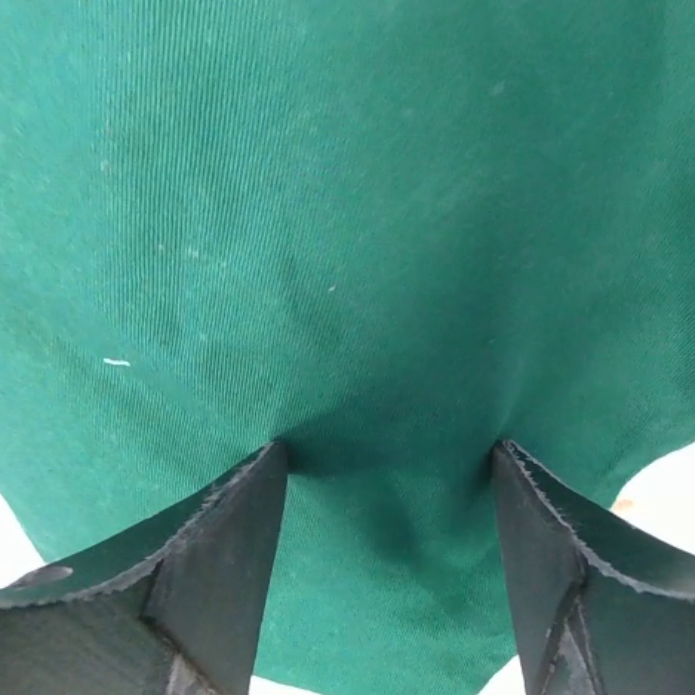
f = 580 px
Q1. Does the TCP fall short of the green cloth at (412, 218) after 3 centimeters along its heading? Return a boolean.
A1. False

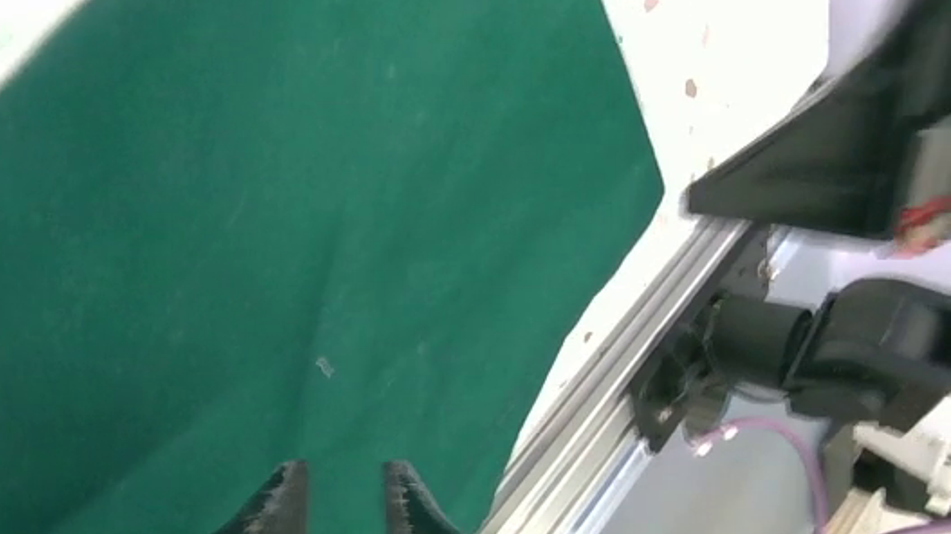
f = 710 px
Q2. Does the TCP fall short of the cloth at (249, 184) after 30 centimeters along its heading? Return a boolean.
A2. False

